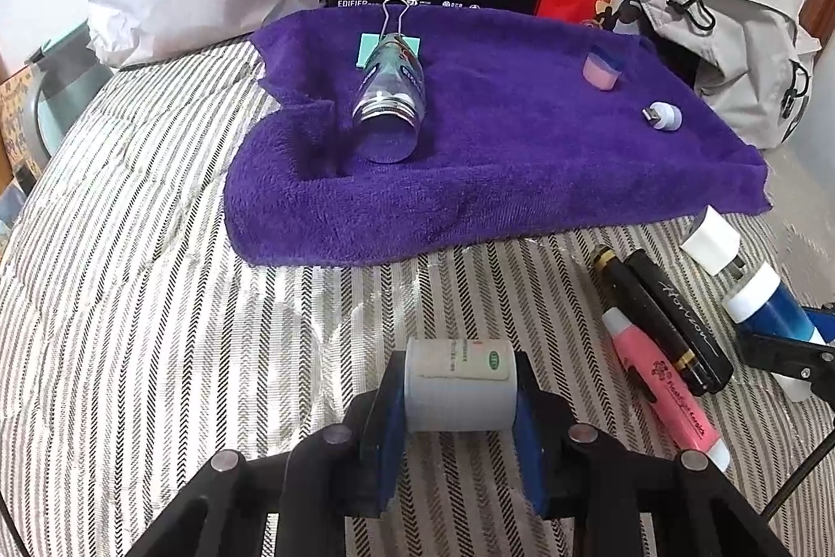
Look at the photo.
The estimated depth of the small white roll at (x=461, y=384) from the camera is 9.6 centimeters.
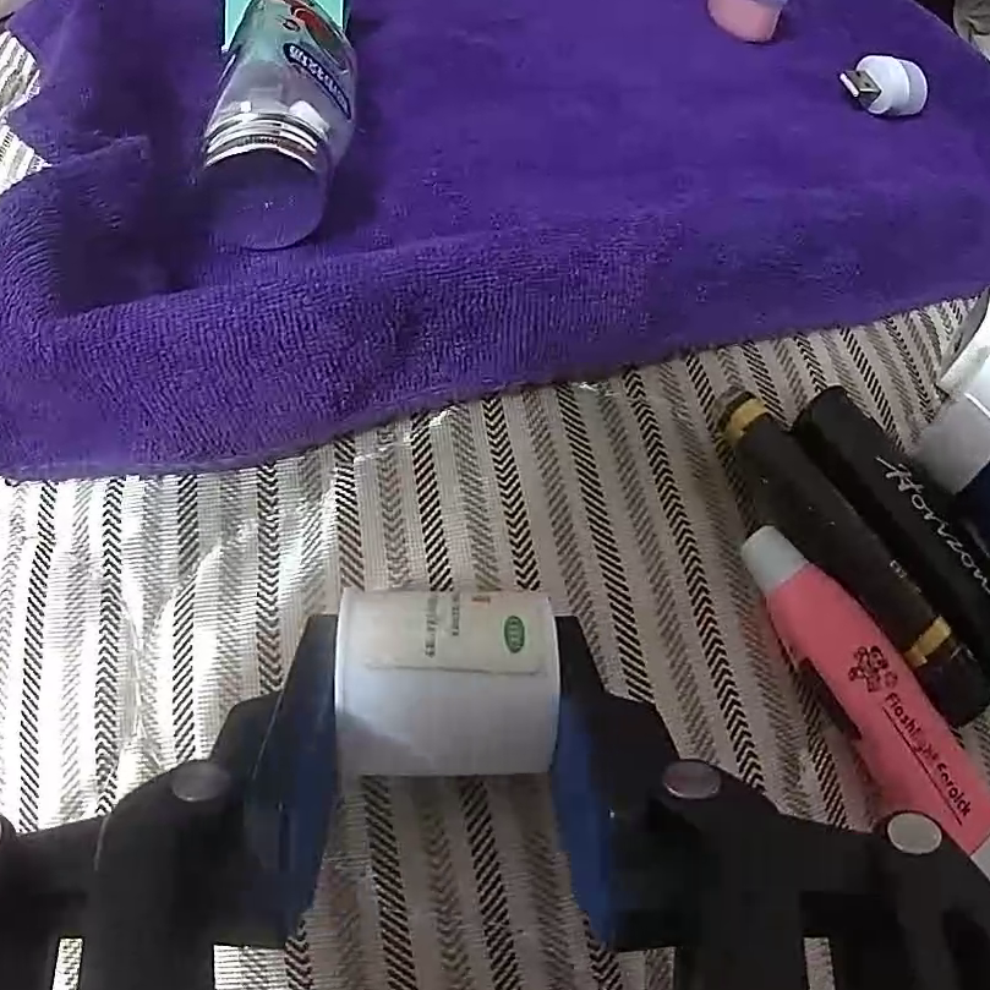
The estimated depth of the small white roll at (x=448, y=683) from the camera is 9.7 centimeters.
